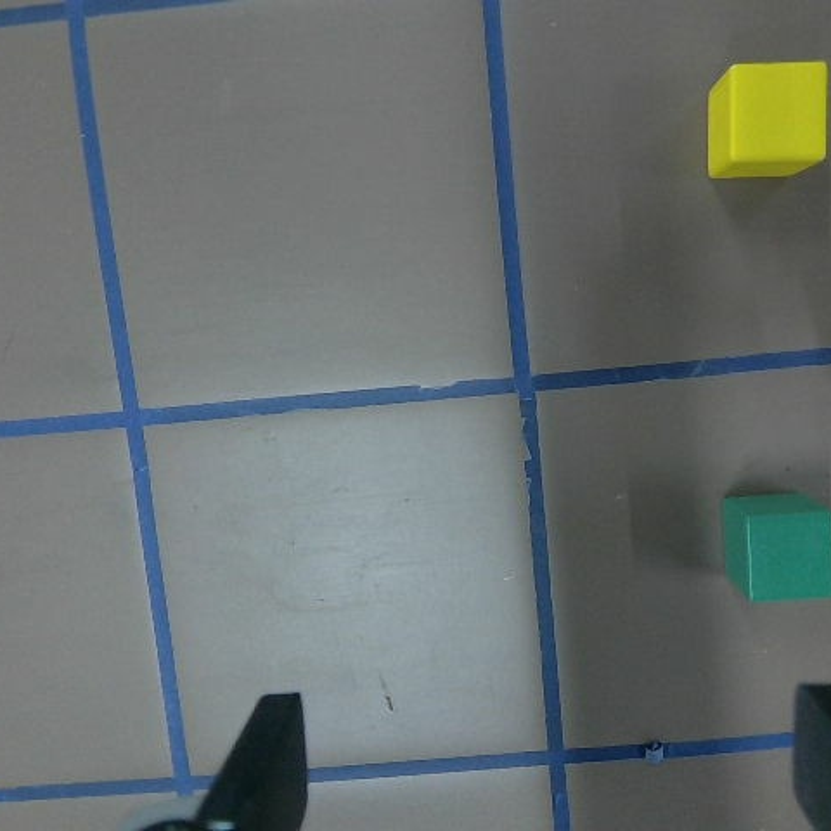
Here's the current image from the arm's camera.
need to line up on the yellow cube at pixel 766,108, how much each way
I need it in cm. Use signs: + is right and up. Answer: (+13.5, +19.1)
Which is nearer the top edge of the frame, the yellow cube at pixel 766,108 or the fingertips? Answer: the yellow cube at pixel 766,108
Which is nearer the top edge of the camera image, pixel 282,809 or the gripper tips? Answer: the gripper tips
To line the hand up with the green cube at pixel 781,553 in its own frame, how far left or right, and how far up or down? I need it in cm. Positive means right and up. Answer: (+15.5, -4.8)
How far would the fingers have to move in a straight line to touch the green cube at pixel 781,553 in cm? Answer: 32.5
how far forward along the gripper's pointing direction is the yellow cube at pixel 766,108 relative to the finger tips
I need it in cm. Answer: 27.5
